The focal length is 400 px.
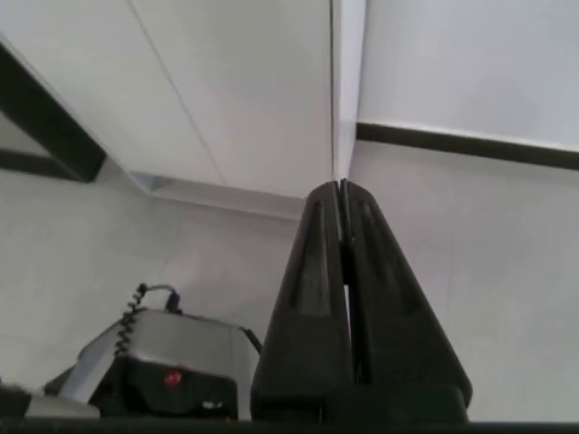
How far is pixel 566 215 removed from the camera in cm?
98.4

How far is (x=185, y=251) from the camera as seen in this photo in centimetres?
108.9

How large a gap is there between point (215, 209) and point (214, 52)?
0.541 metres

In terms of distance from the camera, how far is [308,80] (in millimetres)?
655

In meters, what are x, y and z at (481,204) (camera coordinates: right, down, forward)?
(0.509, -0.033, 1.013)

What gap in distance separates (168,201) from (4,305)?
0.507 meters

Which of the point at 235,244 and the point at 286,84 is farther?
the point at 235,244

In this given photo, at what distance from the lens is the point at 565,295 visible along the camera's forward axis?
36.18 inches

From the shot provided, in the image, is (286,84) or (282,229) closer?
(286,84)

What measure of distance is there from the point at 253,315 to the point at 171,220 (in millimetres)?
352

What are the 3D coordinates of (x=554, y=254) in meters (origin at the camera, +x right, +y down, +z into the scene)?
(0.669, 0.096, 0.953)

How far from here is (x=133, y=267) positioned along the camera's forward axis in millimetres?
1088

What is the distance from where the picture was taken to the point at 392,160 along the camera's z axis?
3.515 ft

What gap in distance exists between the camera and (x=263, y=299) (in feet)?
3.367

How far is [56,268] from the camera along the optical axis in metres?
1.104

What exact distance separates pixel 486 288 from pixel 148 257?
88.0 centimetres

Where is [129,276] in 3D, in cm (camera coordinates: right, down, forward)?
(-42.7, 16.0, 108.1)

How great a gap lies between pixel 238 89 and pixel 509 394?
2.816 feet

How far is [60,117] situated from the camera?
1.159 m

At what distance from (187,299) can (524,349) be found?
82.5 centimetres

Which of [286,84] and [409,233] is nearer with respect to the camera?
[286,84]
